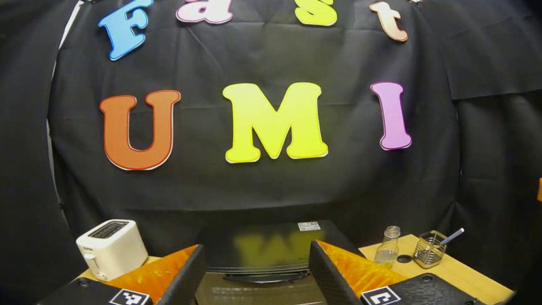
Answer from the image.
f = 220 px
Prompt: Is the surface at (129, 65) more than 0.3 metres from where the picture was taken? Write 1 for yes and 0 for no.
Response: 1

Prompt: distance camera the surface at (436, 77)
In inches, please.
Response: Looks like 27.8 inches.

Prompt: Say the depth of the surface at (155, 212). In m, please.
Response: Depth: 0.593 metres.

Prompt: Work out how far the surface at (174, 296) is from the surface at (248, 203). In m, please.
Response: 0.566 metres

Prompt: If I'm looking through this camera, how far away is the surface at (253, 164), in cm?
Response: It's 64.3 centimetres away.

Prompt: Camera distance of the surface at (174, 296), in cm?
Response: Estimated at 7.4 centimetres.

